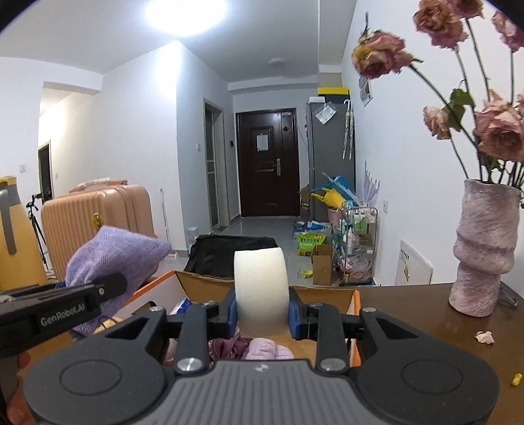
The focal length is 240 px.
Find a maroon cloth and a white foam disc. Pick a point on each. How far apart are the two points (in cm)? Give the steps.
Maroon cloth: at (226, 348), depth ≈ 25.4 cm
White foam disc: at (260, 287), depth ≈ 12.0 cm
Gap across the image ≈ 10.9 cm
Depth gap = 25.4 − 12.0 = 13.4 cm
Straight-line distance = √(gap across the image² + depth gap²) = √(10.9² + 13.4²) = 17.3 cm
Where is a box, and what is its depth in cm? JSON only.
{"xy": [327, 296], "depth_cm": 34.4}
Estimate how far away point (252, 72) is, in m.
3.411
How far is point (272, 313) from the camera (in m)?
0.117
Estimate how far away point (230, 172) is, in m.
4.237
